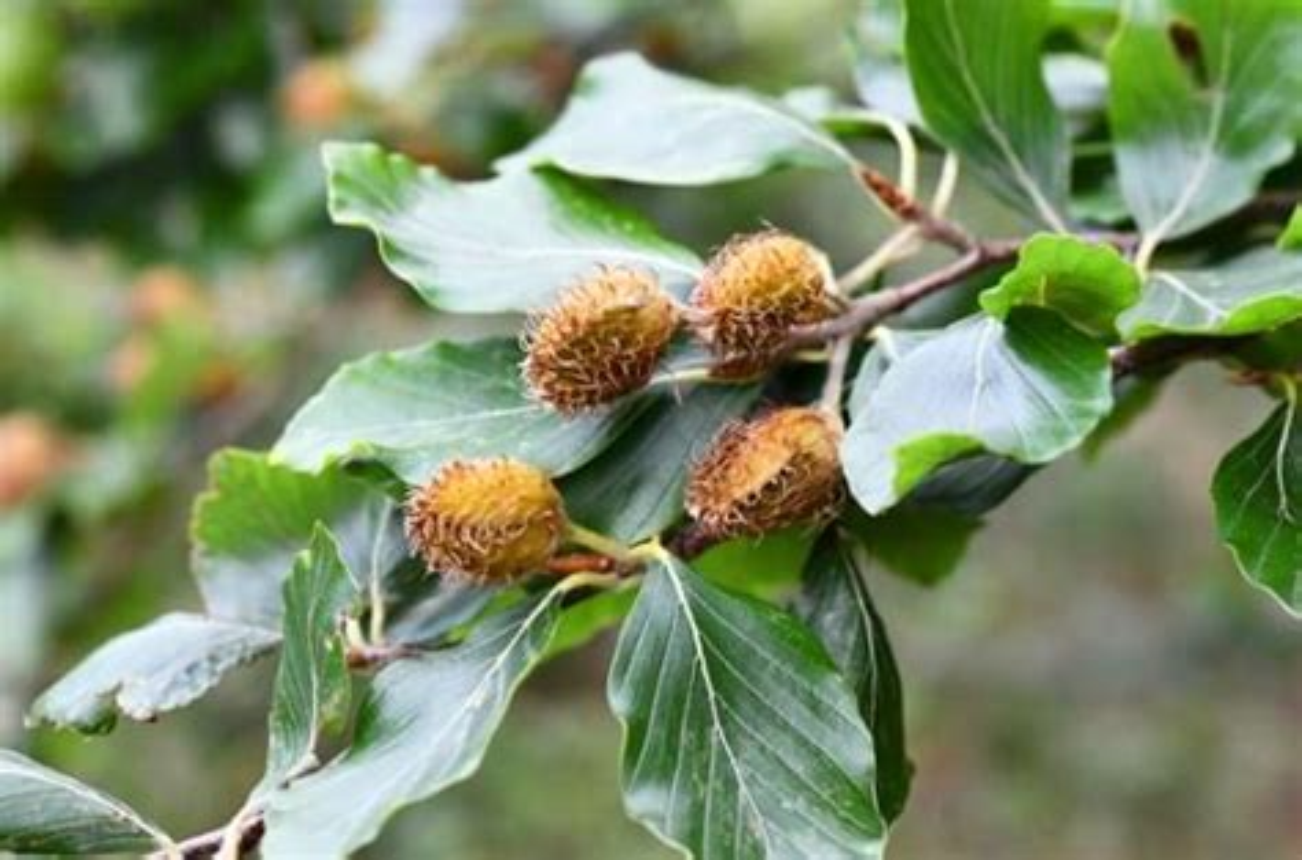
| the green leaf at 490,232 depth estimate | 45.7 cm. |
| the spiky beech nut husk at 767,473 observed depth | 41.1 cm. |
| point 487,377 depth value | 44.0 cm. |
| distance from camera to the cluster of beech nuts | 42.2 cm. |
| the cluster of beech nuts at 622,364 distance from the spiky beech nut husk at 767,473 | 2.8 cm. |
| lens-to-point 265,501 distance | 47.0 cm. |
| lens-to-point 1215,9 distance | 47.8 cm. |
